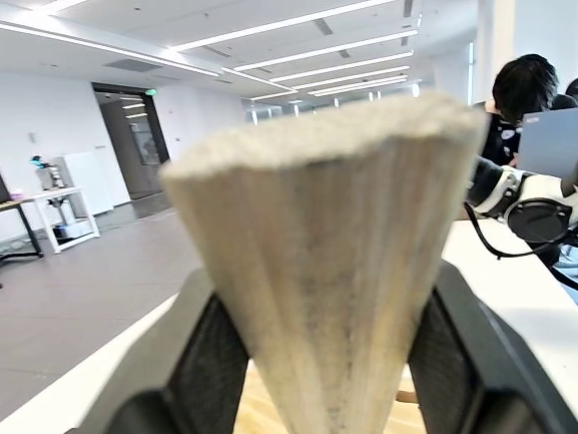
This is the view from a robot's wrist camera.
How far from the camera would you say the spot at 45,420 is? Answer in a sentence.
The camera is separated from the spot at 45,420 by 0.373 meters.

Give the depth of the spot at 341,314 relative to the camera. Answer in a sentence.
The spot at 341,314 appears at a camera distance of 0.060 meters.

Looking at this photo, what's the depth of the spot at 327,385? Answer in a sentence.
From the viewpoint of this photo, the spot at 327,385 is 0.070 meters away.

the depth at the spot at 428,339? Answer in a sentence.
The distance from the camera to the spot at 428,339 comes out to 0.063 meters.

In this photo, does the spot at 350,253 lie less than 0.04 meters from the point the shot was taken from?
No.

